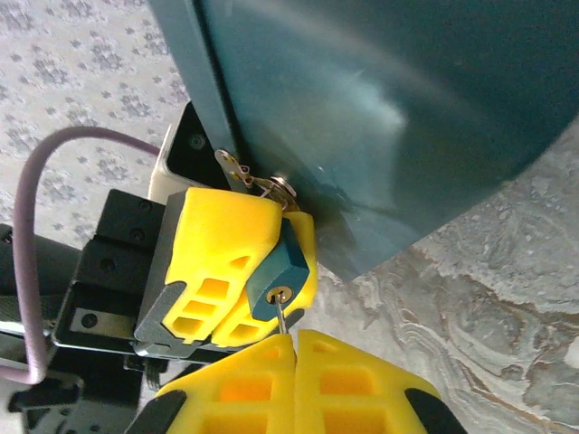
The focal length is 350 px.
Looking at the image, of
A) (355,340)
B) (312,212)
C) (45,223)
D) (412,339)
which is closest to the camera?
(312,212)

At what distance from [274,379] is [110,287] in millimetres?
108

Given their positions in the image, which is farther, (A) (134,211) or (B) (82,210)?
(B) (82,210)

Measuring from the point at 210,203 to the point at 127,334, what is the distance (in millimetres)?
78

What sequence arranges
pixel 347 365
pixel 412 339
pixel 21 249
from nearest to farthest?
pixel 347 365
pixel 21 249
pixel 412 339

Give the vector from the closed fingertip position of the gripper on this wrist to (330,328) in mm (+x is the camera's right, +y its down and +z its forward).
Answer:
(31, 53, 186)

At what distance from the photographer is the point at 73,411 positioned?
21.1cm

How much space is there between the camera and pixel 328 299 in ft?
0.969

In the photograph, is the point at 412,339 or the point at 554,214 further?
the point at 412,339

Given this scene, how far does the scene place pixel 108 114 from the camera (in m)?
0.590

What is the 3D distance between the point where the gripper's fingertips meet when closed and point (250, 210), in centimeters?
4.3

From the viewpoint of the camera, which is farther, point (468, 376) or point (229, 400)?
point (468, 376)

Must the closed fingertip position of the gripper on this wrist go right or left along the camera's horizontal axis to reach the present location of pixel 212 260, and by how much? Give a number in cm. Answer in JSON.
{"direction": "left", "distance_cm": 2.4}

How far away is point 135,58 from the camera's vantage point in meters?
0.600

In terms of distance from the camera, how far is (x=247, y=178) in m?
0.121

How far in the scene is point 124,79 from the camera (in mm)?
595

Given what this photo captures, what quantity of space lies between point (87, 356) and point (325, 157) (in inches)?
8.72

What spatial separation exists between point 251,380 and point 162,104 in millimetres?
635

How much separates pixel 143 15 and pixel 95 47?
0.098 meters

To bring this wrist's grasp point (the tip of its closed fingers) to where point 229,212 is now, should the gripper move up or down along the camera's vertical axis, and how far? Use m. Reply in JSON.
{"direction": "up", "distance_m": 0.037}

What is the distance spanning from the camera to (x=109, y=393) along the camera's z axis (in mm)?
219

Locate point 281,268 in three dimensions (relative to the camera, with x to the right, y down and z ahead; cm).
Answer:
(-0.3, 1.5, 10.2)

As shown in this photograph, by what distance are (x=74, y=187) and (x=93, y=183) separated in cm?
2.9

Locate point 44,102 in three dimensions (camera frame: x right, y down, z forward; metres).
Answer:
(-0.391, -0.183, 0.556)

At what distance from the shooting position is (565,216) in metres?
0.151

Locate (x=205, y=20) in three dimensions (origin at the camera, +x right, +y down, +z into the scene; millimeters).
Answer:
(-16, -38, 68)

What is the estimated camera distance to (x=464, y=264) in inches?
7.43
